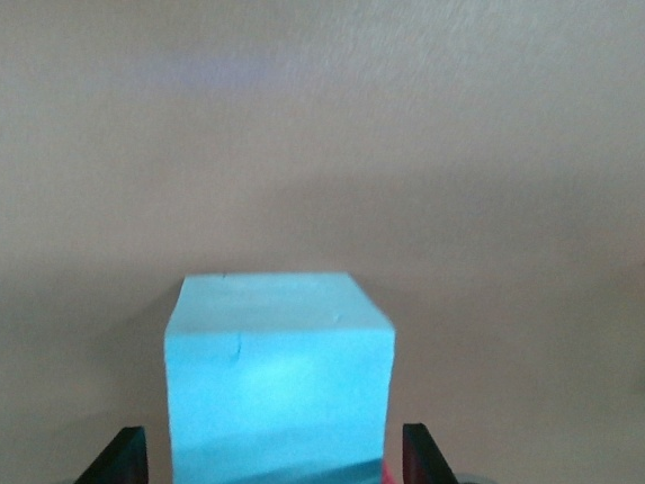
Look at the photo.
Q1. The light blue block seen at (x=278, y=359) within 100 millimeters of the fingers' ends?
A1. yes

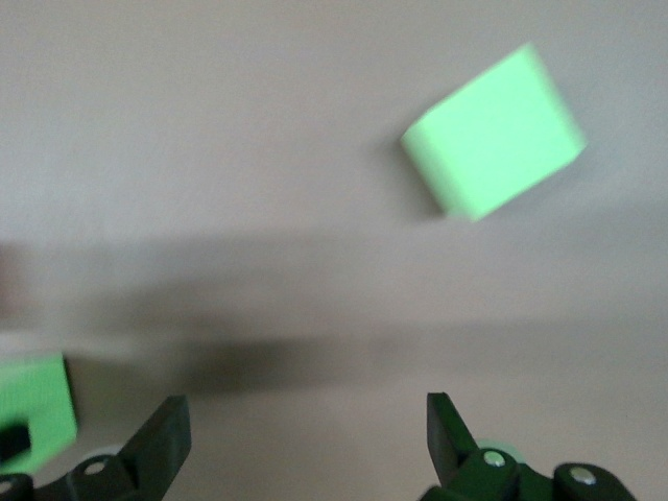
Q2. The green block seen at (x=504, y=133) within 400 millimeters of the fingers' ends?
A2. yes

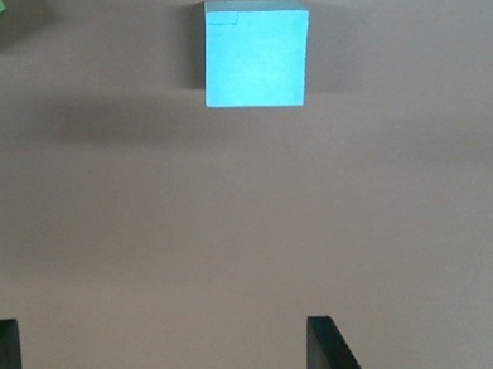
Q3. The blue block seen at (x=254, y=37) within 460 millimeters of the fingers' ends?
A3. yes

